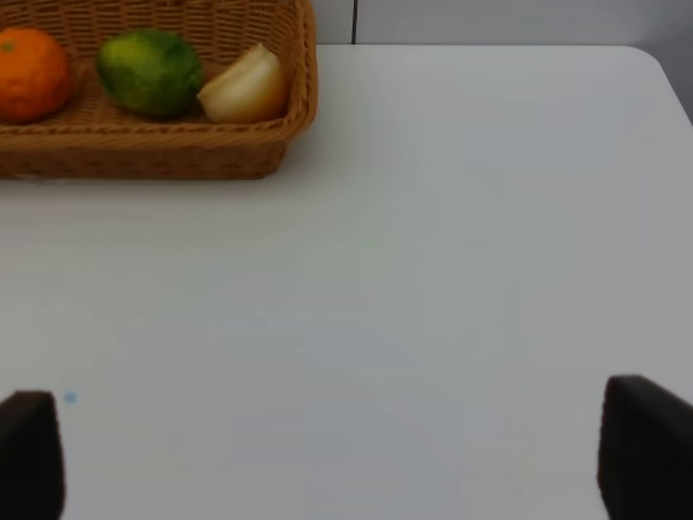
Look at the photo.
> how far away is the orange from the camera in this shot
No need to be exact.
534 millimeters
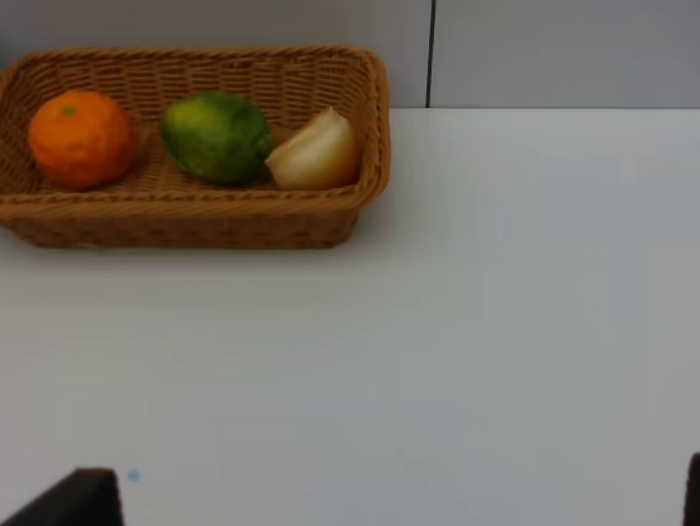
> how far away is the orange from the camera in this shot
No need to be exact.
534 millimeters
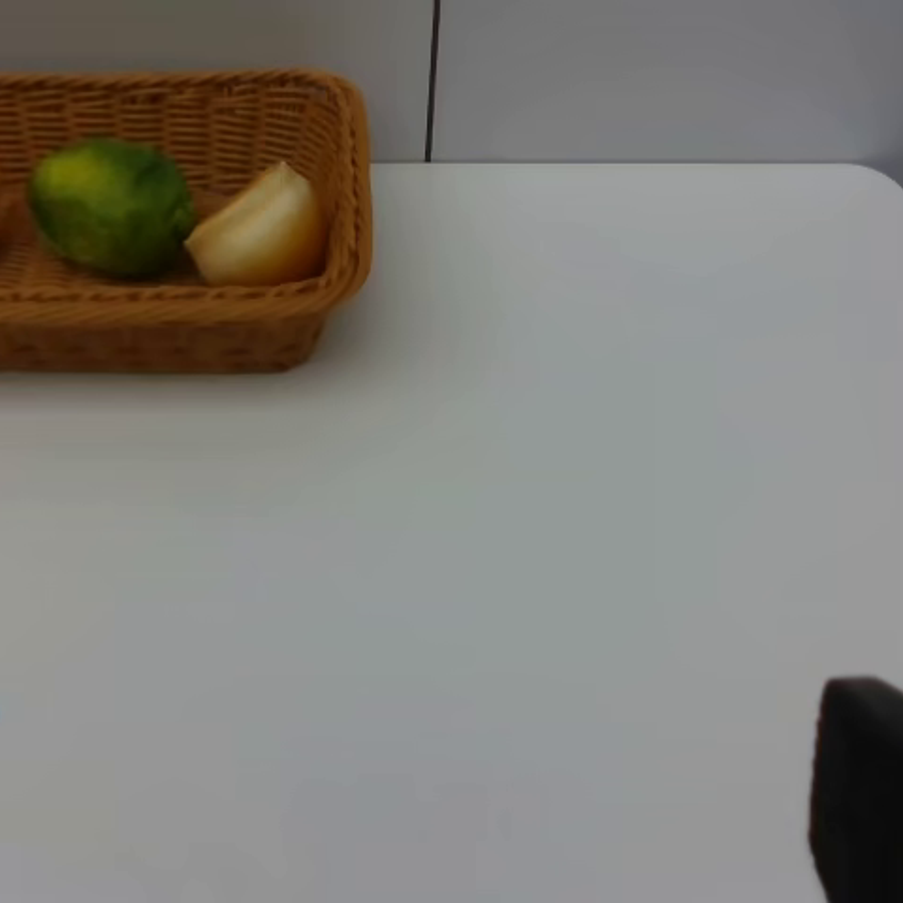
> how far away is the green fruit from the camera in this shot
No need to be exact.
535 millimeters
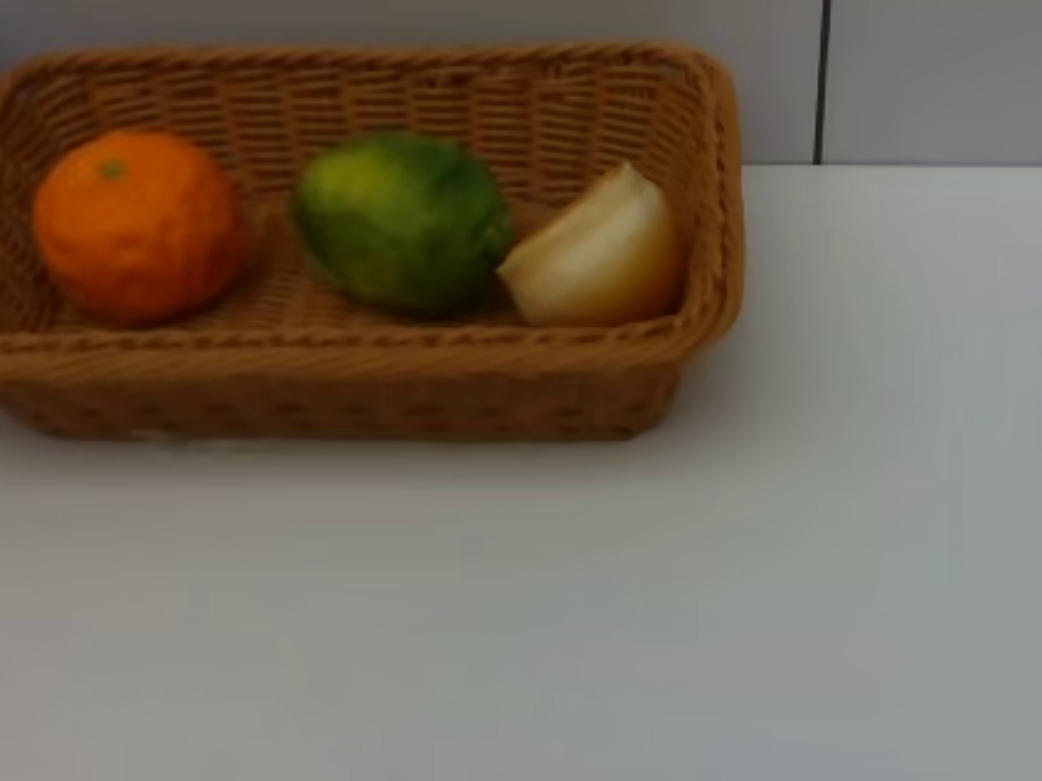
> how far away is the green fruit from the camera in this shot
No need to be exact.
534 millimeters
